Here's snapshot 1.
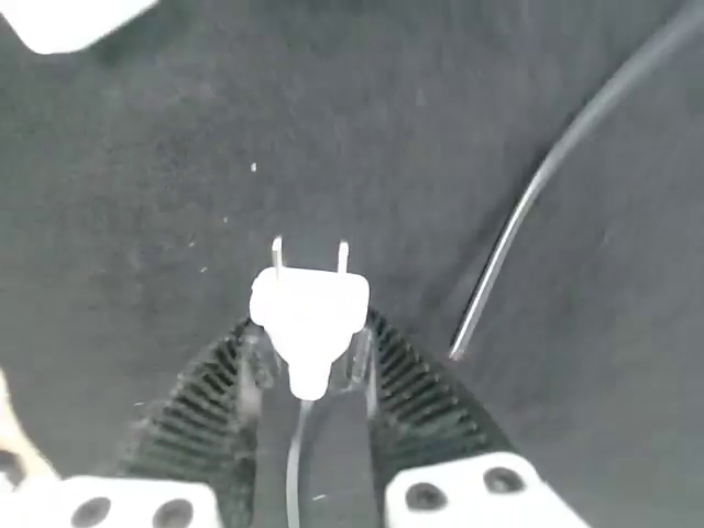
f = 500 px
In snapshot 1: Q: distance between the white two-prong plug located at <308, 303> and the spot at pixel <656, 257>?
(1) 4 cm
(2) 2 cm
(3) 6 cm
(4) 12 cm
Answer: 4
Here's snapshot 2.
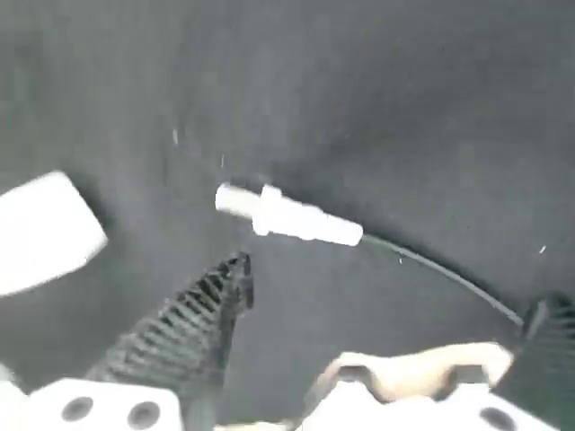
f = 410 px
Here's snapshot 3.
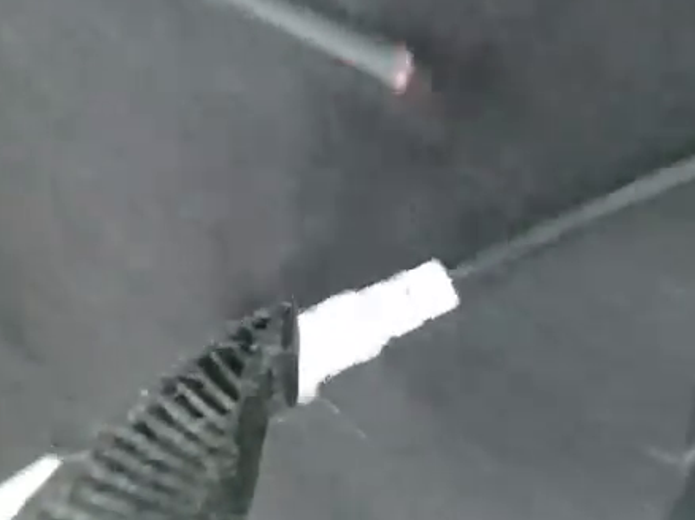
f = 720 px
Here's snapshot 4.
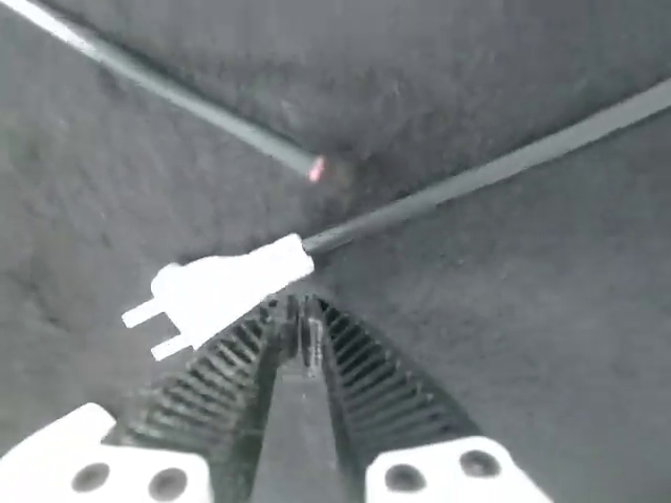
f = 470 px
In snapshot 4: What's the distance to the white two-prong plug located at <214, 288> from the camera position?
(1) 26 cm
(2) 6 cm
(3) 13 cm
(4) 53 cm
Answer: 3
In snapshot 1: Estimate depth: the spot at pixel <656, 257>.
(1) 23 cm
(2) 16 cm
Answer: 2
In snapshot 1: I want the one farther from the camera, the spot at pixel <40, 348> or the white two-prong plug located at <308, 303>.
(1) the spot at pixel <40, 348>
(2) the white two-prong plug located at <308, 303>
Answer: 1
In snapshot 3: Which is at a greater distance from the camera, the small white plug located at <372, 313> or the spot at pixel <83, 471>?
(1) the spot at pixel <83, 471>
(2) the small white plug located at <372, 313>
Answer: 2
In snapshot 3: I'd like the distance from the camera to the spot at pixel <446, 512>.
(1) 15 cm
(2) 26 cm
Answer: 1
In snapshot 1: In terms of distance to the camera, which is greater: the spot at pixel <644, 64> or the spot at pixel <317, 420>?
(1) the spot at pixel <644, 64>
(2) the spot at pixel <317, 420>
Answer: 2
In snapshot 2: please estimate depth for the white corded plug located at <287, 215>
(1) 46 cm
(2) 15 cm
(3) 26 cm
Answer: 2
